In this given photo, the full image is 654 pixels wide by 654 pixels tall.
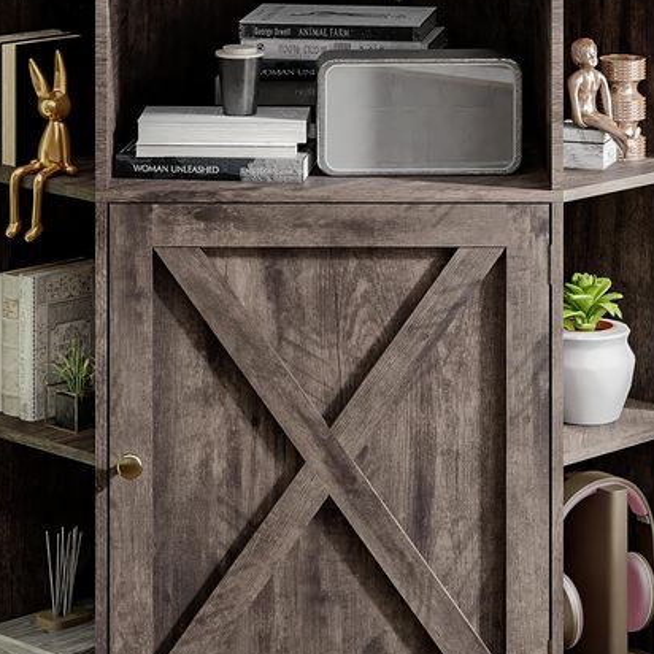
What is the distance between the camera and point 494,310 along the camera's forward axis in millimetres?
4805

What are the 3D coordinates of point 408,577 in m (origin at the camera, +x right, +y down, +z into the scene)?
(0.12, 0.35, 4.87)

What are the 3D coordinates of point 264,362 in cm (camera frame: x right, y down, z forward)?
(-9, 5, 479)

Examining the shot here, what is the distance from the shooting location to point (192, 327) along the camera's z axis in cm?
481

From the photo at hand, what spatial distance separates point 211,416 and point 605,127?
29.5 inches

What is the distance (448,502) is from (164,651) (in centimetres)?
46

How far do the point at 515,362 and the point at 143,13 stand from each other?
32.1 inches

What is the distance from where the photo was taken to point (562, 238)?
4964mm

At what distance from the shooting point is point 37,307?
508 cm

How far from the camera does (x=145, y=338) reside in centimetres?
479

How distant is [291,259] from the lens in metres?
4.77

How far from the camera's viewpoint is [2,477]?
212 inches

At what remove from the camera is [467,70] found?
4846mm

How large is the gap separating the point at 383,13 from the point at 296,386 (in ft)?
2.00

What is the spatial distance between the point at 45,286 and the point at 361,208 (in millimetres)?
600

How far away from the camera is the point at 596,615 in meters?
5.19

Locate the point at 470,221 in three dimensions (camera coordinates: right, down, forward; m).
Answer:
(0.20, -0.15, 4.74)

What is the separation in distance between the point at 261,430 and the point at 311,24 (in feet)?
2.00
